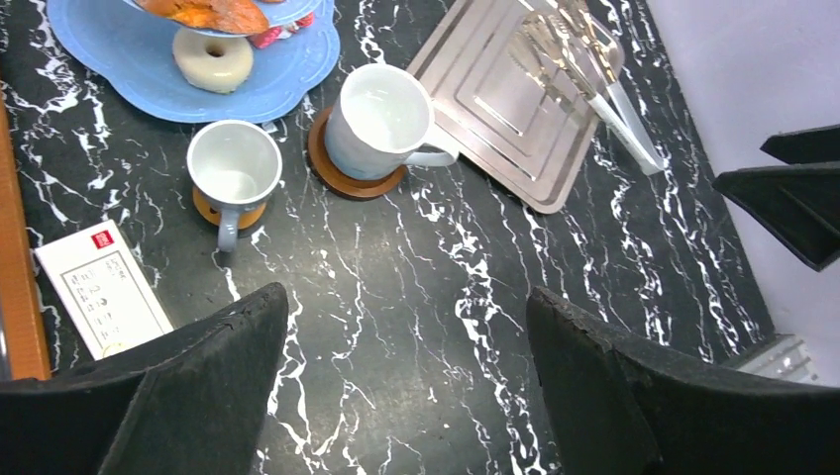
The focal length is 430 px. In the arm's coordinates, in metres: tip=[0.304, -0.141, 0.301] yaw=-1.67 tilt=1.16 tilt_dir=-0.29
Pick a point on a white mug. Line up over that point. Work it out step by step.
White mug: at (380, 124)
Spot straight below the gripper: (291, 327)
Error right in the image ≈ 0.055 m
Error up in the image ≈ 0.180 m
Image right, in the arm's axes = (cos(yaw), sin(yaw)) = (cos(-1.67), sin(-1.67)) = (-0.099, -0.995)
Image up, in the arm's axes = (-sin(yaw), cos(yaw)) = (0.995, -0.099)
Move = error right × image right + error up × image up = 0.055 × (-0.099, -0.995) + 0.180 × (0.995, -0.099) = (0.174, -0.073) m
Goal = tip + move = (0.304, -0.141) + (0.174, -0.073) = (0.478, -0.214) m
Distance to move = √(0.174² + (-0.073)²) = 0.189 m
Lined up before the move (within 0.02 m)? 0.189 ≥ 0.02, so no
